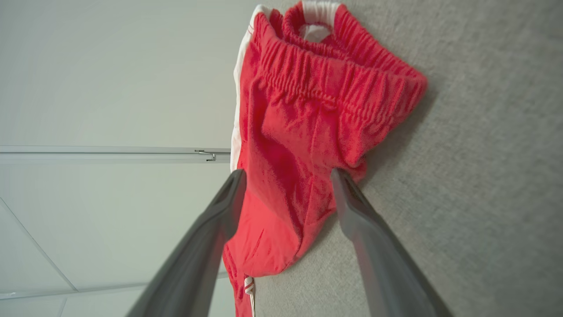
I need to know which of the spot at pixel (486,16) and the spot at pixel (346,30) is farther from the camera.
spot at pixel (346,30)
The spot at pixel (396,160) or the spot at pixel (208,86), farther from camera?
spot at pixel (208,86)
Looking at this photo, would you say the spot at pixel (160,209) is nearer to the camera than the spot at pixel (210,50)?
No.
